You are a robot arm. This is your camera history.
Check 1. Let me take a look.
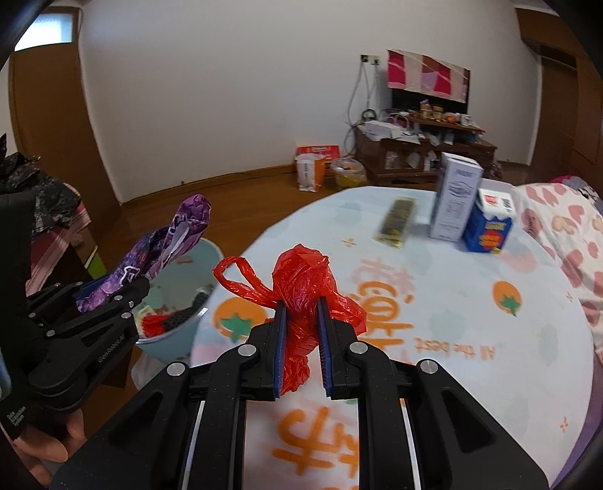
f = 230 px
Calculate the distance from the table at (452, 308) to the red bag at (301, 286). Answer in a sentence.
The distance is about 22.3 centimeters.
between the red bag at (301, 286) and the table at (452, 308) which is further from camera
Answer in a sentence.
The table, it's more distant.
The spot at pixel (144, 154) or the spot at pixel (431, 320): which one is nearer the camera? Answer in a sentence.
Pretty sure it's the spot at pixel (431, 320).
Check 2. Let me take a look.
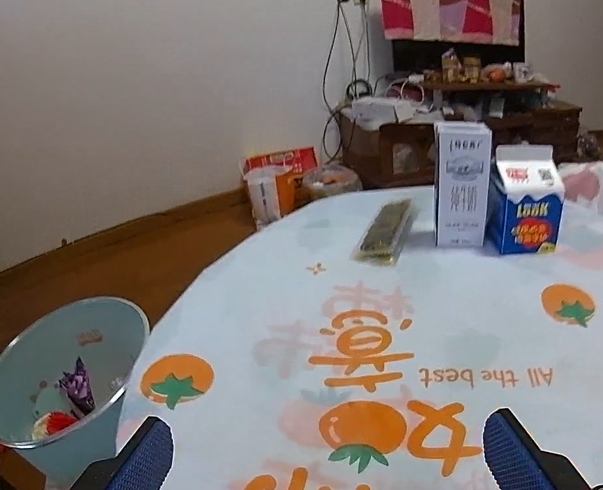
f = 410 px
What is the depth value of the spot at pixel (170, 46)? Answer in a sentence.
It's 174.2 centimeters away.
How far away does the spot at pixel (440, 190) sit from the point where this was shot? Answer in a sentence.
I'd say 40.0 centimeters.
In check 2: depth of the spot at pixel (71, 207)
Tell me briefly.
Estimated at 194.1 centimeters.
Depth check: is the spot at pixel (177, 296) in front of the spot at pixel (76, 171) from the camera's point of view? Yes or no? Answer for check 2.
Yes.
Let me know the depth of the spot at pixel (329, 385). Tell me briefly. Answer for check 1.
Estimated at 6.1 centimeters.
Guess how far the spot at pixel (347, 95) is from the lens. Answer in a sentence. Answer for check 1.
The spot at pixel (347, 95) sits about 163.2 centimeters away.
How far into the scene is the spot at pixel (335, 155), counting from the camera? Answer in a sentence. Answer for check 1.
I'd say 175.6 centimeters.
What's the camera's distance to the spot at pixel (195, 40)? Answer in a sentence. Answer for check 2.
The camera is 176.4 centimeters from the spot at pixel (195, 40).
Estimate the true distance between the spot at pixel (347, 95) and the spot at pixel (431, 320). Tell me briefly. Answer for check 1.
approx 197.4 centimeters
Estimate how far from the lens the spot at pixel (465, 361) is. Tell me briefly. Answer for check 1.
17.4 centimeters from the camera.
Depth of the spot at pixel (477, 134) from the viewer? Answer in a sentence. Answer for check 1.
I'd estimate 152.7 centimeters.
